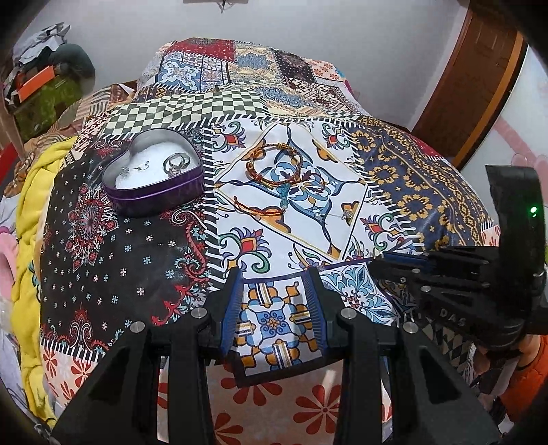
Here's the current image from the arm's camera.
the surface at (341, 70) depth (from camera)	1299 millimeters.
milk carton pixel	Not in this picture.
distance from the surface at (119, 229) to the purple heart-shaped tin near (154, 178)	54 millimeters.
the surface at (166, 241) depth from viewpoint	149 millimeters.
